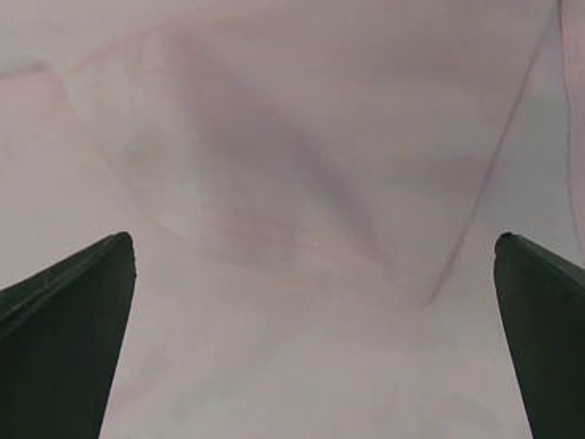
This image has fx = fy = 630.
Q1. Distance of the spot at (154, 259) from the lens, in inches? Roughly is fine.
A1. 11 in

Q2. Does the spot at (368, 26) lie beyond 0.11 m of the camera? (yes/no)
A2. yes

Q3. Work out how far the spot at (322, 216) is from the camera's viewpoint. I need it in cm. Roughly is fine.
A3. 24 cm

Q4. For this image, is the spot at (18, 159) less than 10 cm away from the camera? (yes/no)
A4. no

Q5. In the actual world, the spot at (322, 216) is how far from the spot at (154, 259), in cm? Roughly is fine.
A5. 8 cm

